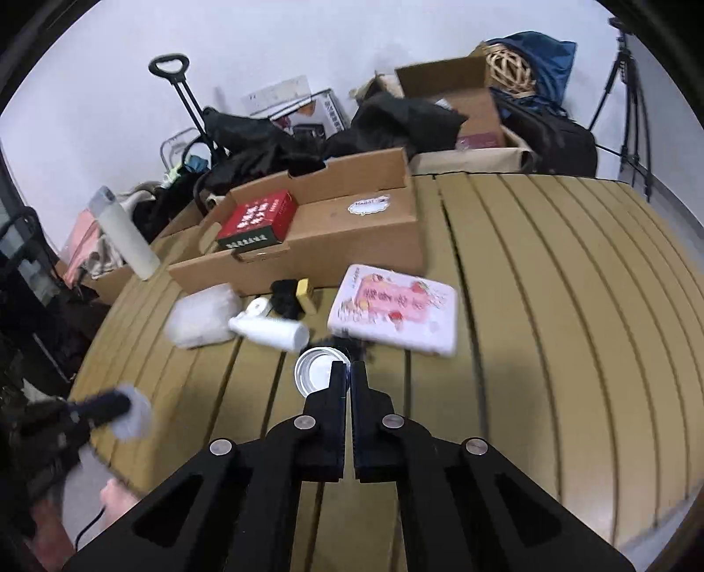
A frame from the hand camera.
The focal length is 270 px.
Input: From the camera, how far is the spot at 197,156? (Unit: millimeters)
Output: 739
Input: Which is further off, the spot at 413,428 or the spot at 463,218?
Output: spot at 463,218
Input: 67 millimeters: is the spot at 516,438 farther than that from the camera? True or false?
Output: True.
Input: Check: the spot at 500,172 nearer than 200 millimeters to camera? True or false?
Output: False.
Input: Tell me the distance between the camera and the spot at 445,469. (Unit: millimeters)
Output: 61
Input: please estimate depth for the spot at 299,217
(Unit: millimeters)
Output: 409
